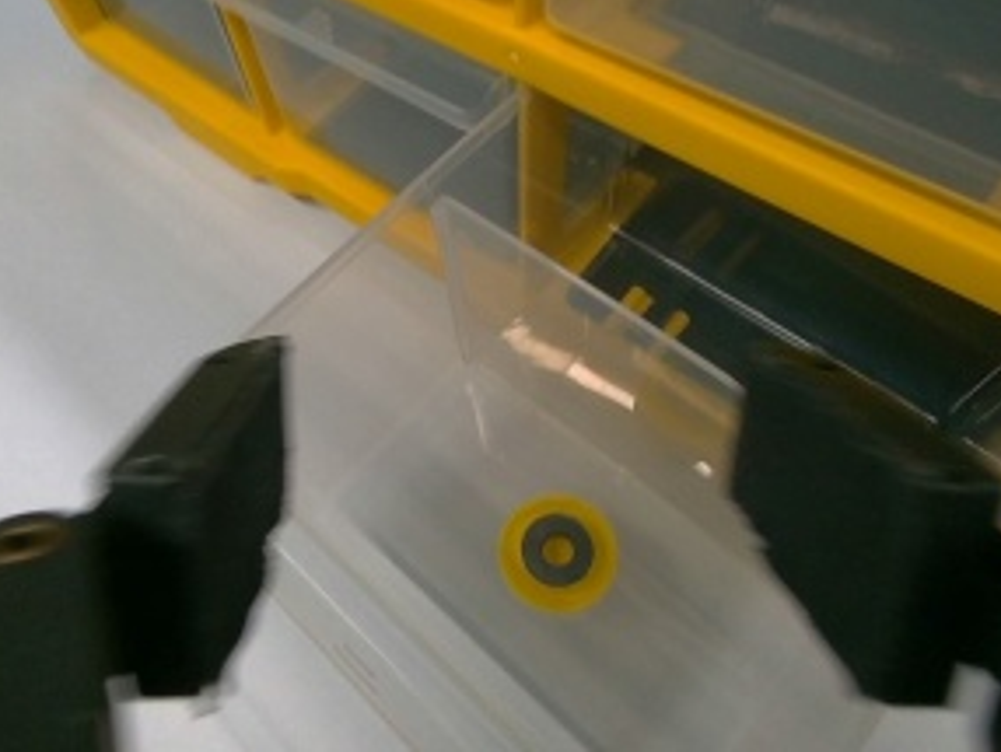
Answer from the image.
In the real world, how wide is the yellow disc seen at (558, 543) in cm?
3.0 cm.

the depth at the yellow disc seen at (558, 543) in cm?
19.3 cm.

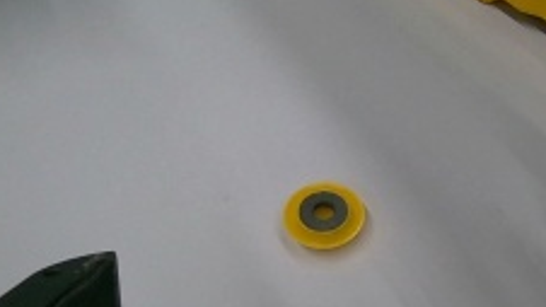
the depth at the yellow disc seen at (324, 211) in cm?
19.6 cm.

